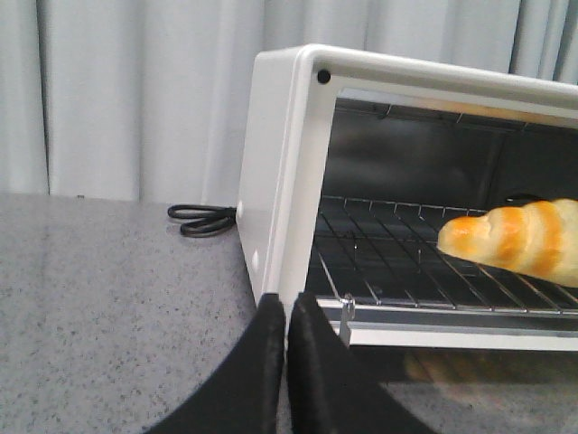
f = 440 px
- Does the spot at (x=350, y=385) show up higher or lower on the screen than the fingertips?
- Lower
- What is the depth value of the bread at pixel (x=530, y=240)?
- 28.9 centimeters
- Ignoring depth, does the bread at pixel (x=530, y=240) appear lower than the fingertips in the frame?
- No
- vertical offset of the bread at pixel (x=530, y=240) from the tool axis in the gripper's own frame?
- Down by 5.4 centimeters
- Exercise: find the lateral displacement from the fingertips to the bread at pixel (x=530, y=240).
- Right by 15.8 centimeters
